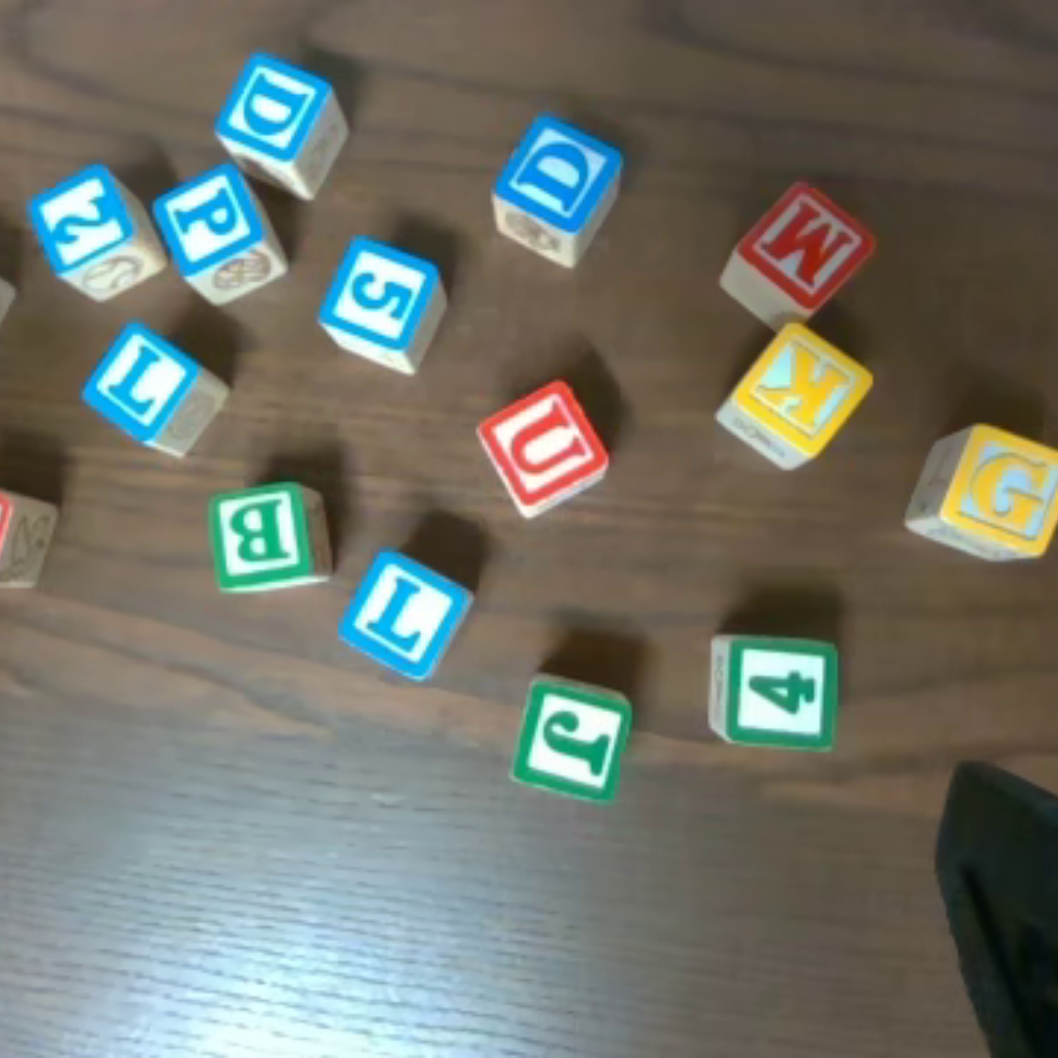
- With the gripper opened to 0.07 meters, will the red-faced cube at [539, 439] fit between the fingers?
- yes
